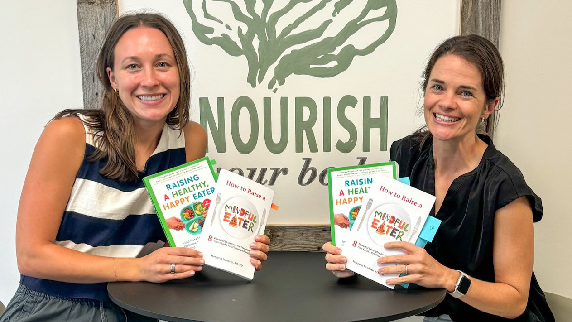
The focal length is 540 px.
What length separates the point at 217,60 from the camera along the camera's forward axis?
2.21 meters

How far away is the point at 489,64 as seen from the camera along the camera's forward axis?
171cm

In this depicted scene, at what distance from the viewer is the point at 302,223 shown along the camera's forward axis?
7.47ft

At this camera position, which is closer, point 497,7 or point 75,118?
point 75,118

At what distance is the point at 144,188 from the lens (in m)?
1.76

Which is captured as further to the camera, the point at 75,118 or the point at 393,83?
the point at 393,83

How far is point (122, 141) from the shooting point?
1737mm

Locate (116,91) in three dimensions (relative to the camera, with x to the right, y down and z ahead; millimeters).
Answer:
(-549, -224, 1783)

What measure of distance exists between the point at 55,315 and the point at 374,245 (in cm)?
98

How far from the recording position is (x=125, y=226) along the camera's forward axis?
1.77m

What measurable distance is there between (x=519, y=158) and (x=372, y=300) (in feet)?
3.91

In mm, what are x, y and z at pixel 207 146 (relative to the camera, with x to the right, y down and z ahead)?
(-309, -55, 2149)

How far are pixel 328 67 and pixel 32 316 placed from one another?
138 cm

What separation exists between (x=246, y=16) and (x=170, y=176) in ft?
2.74

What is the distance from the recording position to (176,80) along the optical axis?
1756mm

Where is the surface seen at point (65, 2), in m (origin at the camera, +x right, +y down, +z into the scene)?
(-0.88, -0.64, 2.22)

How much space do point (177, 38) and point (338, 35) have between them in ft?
2.34

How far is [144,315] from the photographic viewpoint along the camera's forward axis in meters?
1.41

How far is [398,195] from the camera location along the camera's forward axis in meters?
1.58

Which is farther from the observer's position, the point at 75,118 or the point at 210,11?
the point at 210,11

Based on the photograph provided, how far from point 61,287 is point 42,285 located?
0.06 meters
